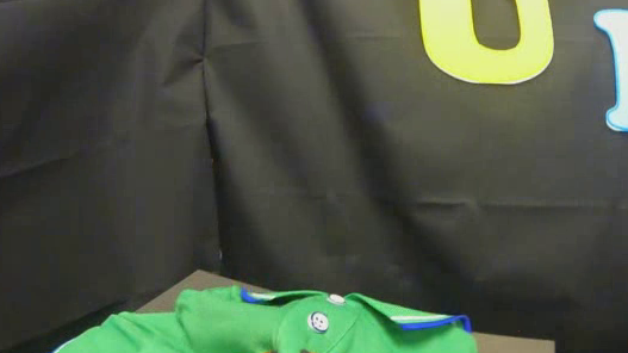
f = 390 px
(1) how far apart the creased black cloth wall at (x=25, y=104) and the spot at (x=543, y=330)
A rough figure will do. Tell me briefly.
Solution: Straight line: 1205 mm.
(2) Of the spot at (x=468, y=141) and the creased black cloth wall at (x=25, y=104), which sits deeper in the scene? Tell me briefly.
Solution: the spot at (x=468, y=141)
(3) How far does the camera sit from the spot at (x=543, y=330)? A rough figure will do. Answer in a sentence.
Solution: The depth is 740 mm.
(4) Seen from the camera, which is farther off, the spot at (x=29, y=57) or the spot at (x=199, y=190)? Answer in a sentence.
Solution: The spot at (x=199, y=190) sits farther back.
